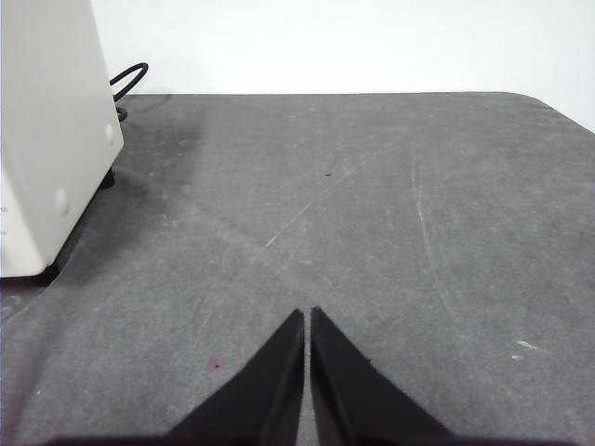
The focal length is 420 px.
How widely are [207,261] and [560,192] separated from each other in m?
0.358

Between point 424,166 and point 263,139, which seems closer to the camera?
point 424,166

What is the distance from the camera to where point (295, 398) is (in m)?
0.100

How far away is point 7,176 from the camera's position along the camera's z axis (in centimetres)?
23.3

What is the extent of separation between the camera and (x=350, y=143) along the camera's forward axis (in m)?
0.531

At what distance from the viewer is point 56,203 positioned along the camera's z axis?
0.934ft

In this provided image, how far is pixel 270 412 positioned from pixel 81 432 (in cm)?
19.3

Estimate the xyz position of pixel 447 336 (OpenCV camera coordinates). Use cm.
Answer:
(9.2, 7.4, 27.1)

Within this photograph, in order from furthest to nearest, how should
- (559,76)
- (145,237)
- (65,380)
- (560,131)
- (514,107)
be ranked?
(559,76), (514,107), (560,131), (145,237), (65,380)

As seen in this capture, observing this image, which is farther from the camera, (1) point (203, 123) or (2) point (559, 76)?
(2) point (559, 76)

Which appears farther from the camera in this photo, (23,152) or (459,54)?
(459,54)

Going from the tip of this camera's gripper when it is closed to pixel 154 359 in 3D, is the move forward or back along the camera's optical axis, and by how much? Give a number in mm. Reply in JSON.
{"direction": "forward", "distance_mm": 128}

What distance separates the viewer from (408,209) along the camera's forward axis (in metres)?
0.401

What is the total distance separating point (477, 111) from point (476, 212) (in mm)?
300

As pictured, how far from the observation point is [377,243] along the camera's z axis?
354mm

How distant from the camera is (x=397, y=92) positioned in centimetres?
70.4

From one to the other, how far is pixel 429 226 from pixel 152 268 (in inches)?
9.34

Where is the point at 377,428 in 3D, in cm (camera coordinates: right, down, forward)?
(1.2, 3.3, 6.7)

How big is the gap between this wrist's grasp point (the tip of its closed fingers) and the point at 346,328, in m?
0.160

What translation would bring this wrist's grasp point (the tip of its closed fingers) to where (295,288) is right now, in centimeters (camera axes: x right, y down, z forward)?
(-0.8, 1.9, 18.3)

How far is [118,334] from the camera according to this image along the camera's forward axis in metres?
0.267

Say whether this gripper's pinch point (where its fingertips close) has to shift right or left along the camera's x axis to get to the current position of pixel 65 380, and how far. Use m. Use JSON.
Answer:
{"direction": "left", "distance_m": 0.136}

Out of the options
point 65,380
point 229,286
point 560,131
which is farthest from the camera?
point 560,131

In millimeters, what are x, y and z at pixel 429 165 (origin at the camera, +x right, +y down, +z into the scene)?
(142, -64, 480)

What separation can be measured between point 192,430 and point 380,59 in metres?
0.685

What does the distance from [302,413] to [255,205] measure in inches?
8.54

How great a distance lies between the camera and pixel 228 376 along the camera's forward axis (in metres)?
0.243
